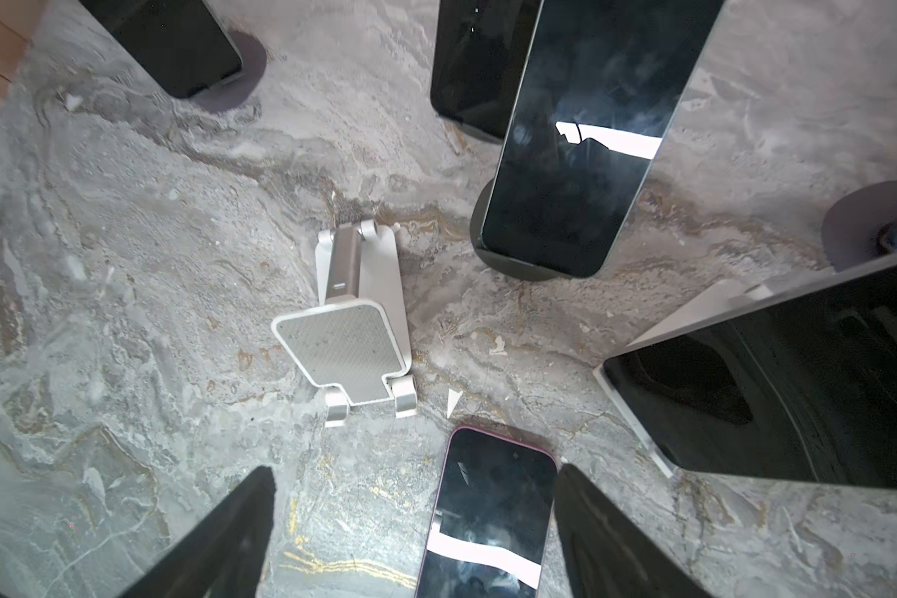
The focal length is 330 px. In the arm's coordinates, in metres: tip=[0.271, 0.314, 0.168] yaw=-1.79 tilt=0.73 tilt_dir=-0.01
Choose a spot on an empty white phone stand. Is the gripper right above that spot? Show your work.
Empty white phone stand: pixel (352, 332)
Where the gripper would land: (450, 422)
Offset right in the image ~ -0.049 m
Offset up in the image ~ 0.053 m
Image right, in the arm's axes = (cos(yaw), sin(yaw)) = (cos(-1.79), sin(-1.79)) = (-0.217, -0.976)
Image up, in the arm's axes = (-sin(yaw), cos(yaw)) = (0.976, -0.217)
Move = offset right * image right + offset up * image up = -0.049 * (-0.217, -0.976) + 0.053 * (0.976, -0.217) = (0.062, 0.036) m
Target = tip + move = (0.271, 0.314) + (0.062, 0.036) = (0.333, 0.350) m
Distance to move = sqrt(0.062**2 + 0.036**2) = 0.072 m
Lined up (within 0.02 m)? 0.072 >= 0.02, so no
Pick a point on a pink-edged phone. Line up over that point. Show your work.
Pink-edged phone: pixel (492, 512)
Where the gripper would land: (450, 422)
Offset right in the image ~ 0.026 m
Offset up in the image ~ -0.051 m
Image right, in the arm's axes = (cos(yaw), sin(yaw)) = (cos(-1.79), sin(-1.79)) = (-0.217, -0.976)
Image up, in the arm's axes = (-sin(yaw), cos(yaw)) = (0.976, -0.217)
Move = offset right * image right + offset up * image up = 0.026 * (-0.217, -0.976) + (-0.051) * (0.976, -0.217) = (-0.055, -0.014) m
Target = tip + move = (0.271, 0.314) + (-0.055, -0.014) = (0.216, 0.300) m
Distance to move = sqrt((-0.055)**2 + (-0.014)**2) = 0.057 m
Lined up to begin with (within 0.02 m)? 0.057 >= 0.02, so no
